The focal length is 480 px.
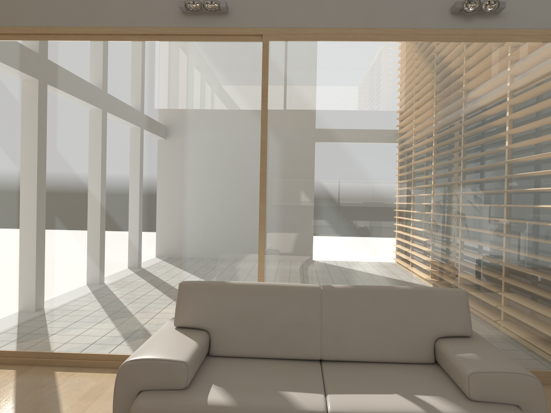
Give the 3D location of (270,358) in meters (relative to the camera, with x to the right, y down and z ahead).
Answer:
(-0.03, 0.89, 2.80)

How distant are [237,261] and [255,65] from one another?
155 cm

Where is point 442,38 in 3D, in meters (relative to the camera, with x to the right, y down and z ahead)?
(1.27, -1.28, 3.65)

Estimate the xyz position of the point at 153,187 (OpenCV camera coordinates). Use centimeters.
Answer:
(-97, -15, 379)

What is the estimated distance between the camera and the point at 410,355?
2749 mm

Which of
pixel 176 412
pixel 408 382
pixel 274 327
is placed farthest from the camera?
pixel 274 327

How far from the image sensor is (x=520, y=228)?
364cm

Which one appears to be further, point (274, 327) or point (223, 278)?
point (223, 278)

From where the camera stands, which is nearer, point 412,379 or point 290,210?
point 412,379

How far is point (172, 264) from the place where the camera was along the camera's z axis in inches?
149

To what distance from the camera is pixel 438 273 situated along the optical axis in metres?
3.67

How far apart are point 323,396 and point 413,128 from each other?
2199 millimetres

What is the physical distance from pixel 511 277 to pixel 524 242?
0.29m

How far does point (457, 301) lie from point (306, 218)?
1299 mm

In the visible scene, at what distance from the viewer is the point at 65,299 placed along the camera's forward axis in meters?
3.83

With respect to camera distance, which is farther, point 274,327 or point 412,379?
point 274,327

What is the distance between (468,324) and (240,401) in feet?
4.71

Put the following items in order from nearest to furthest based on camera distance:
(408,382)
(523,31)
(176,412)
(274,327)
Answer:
(176,412), (408,382), (274,327), (523,31)

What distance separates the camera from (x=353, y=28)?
368 cm

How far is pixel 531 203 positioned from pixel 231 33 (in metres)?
2.65

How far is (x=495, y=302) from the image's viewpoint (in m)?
3.65

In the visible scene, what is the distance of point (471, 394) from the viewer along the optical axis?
7.42 feet

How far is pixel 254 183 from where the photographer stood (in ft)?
12.3
